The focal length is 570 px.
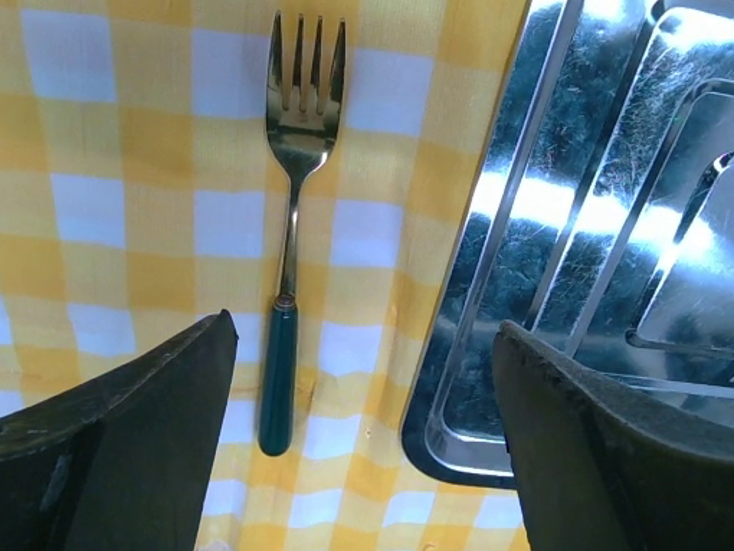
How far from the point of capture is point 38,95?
174 millimetres

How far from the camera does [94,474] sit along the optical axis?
7.6 cm

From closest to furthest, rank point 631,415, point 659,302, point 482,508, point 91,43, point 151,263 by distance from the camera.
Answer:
1. point 631,415
2. point 91,43
3. point 151,263
4. point 659,302
5. point 482,508

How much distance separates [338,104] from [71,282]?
4.80 inches

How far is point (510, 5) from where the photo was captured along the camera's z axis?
6.30 inches

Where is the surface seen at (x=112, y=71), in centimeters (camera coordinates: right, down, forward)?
(-7.8, -6.3, 17.0)

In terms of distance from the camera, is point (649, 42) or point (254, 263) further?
point (254, 263)

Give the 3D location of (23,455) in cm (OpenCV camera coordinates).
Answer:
(-3.7, 1.9, 6.1)

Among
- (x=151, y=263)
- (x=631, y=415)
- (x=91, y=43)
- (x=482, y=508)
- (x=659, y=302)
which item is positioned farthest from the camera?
(x=482, y=508)

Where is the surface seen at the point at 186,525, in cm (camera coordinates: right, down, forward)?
(-3.6, 5.0, 11.5)

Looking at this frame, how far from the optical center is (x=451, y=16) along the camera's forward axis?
0.163 meters

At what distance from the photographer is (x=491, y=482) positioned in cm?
27.0

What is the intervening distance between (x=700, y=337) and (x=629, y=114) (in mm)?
111

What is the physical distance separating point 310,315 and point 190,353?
0.109 m

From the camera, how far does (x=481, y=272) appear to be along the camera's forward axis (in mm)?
213

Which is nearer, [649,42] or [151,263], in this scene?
[649,42]

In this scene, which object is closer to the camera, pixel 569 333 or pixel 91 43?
pixel 91 43

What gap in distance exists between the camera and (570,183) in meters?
0.198

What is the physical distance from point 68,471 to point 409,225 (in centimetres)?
14.9

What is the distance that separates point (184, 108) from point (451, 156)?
8.7cm

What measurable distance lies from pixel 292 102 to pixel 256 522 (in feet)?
0.704

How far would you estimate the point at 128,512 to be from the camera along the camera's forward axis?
0.087 meters

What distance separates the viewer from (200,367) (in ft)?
0.398
